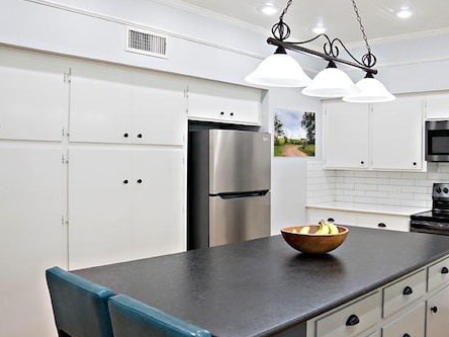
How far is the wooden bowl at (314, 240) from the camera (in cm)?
240.6
